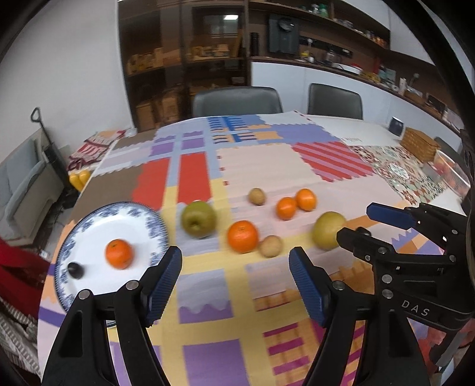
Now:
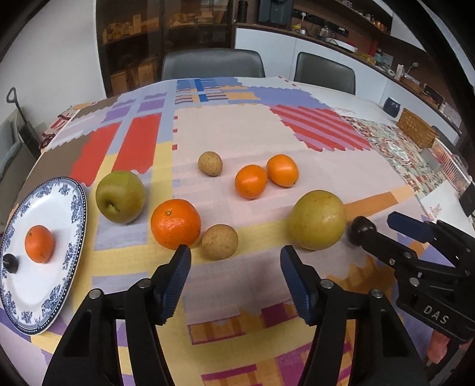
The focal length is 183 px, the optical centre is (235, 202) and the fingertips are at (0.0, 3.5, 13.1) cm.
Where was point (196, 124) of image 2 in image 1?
[237, 163]
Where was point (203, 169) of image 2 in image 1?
[252, 200]
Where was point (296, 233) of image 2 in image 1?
[316, 239]
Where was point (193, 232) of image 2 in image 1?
[255, 241]
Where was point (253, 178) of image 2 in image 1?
[287, 206]
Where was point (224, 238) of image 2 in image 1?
[275, 244]
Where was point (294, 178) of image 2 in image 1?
[314, 204]
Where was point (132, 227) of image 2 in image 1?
[206, 240]
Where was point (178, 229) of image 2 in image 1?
[248, 239]
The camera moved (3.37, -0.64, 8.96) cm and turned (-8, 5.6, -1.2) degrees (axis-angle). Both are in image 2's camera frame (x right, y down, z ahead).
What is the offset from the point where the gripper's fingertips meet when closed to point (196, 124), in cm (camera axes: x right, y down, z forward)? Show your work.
In image 1: (237, 163)
Lens distortion: too large to triangulate
Depth by eye ≈ 27.3 cm
Right of the camera ≈ -6.3 cm
Down from the camera ≈ -12.6 cm
Offset = (right, down, depth) - fingertips = (-6.3, -12.6, 27.3) - (0.0, 3.5, 13.1) = (-6.3, -16.1, 14.2) cm
If I closed now, would that point be between the fingertips? no
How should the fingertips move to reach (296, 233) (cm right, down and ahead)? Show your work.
In image 1: (316, 239)
Lens distortion: too large to triangulate
Depth by eye ≈ 13.6 cm
Right of the camera ≈ 4.7 cm
Down from the camera ≈ 2.4 cm
Offset = (right, down, depth) - fingertips = (4.7, 2.4, 13.6) - (0.0, 3.5, 13.1) = (4.7, -1.1, 0.5) cm
If I closed now, would that point be between the fingertips? maybe
